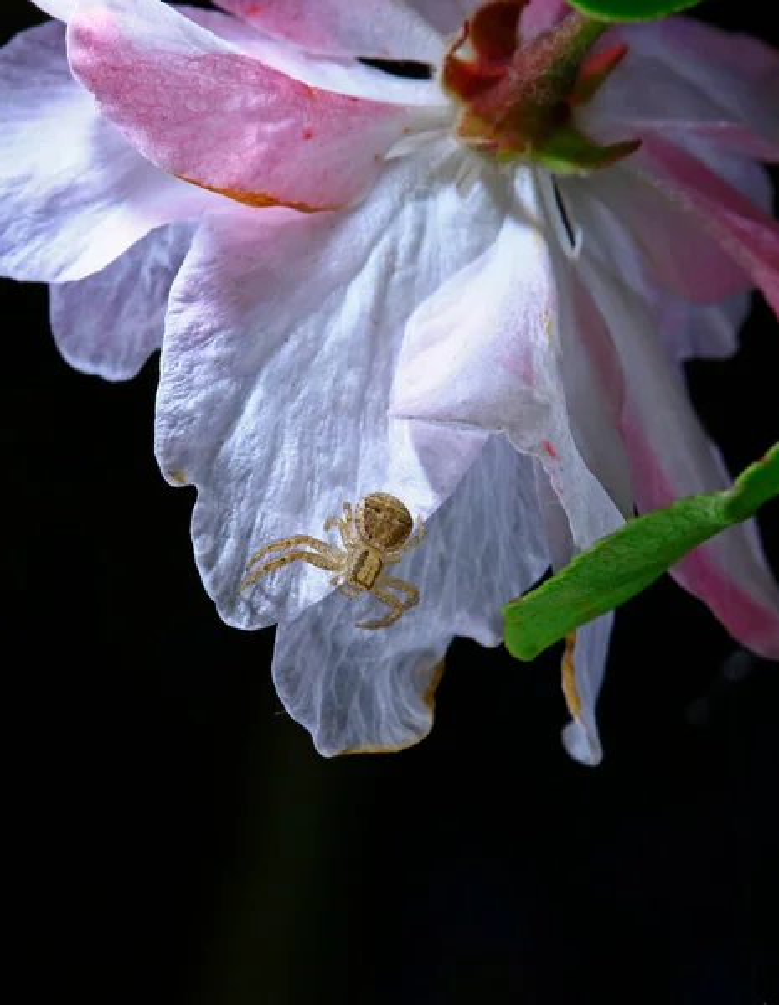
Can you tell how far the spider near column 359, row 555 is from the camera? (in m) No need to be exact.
~0.10 metres
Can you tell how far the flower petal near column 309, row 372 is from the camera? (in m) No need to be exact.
~0.10 metres
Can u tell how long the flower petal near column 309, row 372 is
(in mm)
~23 millimetres
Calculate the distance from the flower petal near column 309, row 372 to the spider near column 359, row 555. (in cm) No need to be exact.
~1 centimetre
